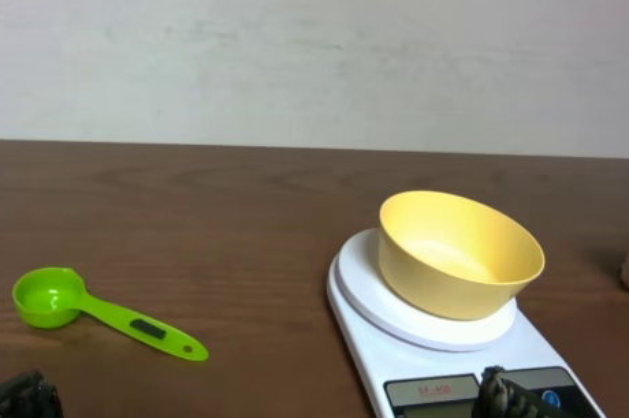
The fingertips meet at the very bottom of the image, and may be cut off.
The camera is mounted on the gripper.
Which way is the bowl at (462, 258) from the fingertips, left or right, and how far? Roughly is fine. Don't use digits.
Answer: One hundred sixty millimetres to the right
Which way is the scoop at (52, 298) from the fingertips, left or right, and how far? Roughly is fine. Don't use digits.
Answer: One hundred fifty-seven millimetres to the left
Which way is the scale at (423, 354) from the fingertips, left or right, and how far? Roughly is fine. Don't use digits.
Answer: One hundred five millimetres to the right
How far must the end effector move forward until its tips are level with the scoop at (52, 298)? Roughly is fine. Don't use digits.
Answer: Two hundred millimetres
